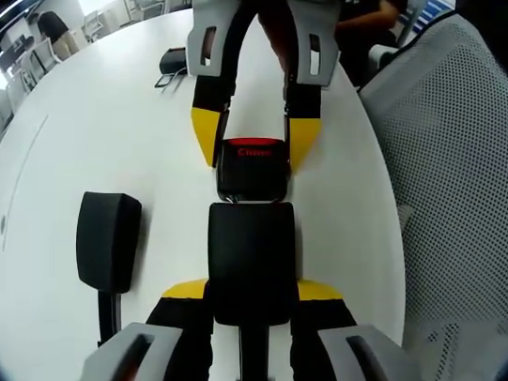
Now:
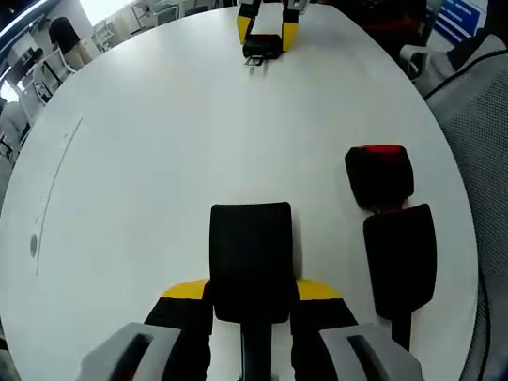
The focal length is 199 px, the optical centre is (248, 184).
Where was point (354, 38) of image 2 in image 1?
hidden
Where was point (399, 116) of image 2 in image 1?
hidden
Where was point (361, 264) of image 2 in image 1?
hidden
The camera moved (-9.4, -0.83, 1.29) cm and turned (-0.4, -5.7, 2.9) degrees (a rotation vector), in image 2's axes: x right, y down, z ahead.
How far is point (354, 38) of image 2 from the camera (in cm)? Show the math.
Match in image 1: hidden, so can't triangulate
Depth ≈ 25.5 cm
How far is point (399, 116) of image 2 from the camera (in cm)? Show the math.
Match in image 1: hidden, so can't triangulate
Depth ≈ 17.1 cm
